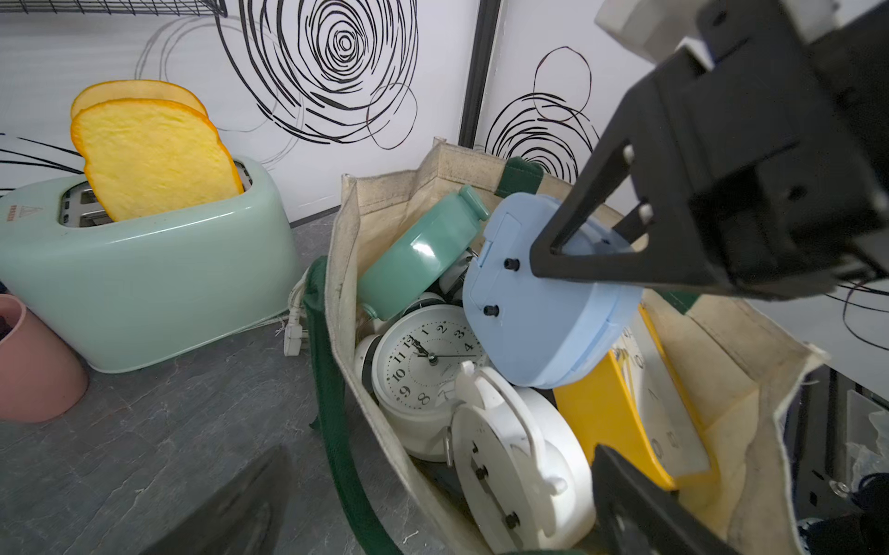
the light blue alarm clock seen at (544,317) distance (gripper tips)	3.4 inches.
